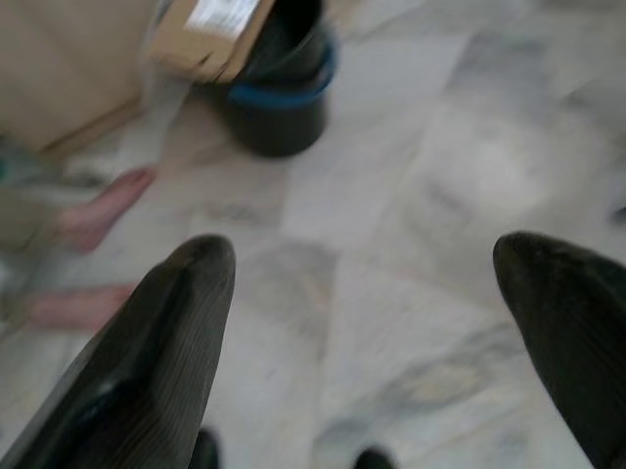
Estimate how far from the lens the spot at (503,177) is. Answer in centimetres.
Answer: 81.6 centimetres
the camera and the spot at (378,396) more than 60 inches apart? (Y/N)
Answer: N
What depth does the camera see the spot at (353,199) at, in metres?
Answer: 0.836 metres
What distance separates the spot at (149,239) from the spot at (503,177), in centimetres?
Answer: 77.3 centimetres
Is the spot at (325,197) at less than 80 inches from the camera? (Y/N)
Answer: Y
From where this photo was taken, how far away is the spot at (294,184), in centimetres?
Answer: 86.8 centimetres
